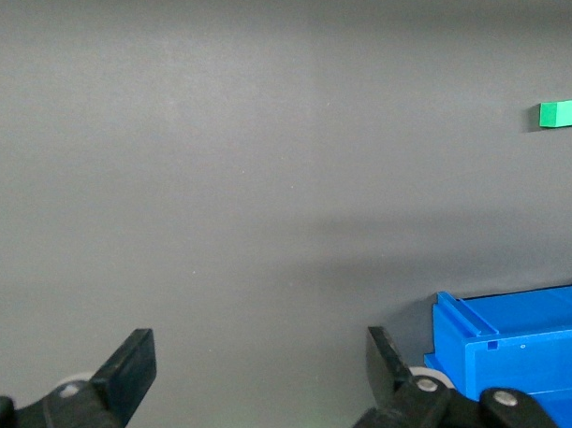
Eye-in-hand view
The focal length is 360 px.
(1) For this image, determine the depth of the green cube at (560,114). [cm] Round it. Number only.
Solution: 52
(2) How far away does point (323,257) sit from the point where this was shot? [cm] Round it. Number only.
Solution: 59
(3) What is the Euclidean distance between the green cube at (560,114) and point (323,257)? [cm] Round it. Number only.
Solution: 40
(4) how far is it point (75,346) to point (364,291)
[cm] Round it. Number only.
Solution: 50
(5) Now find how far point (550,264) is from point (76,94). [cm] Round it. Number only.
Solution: 80
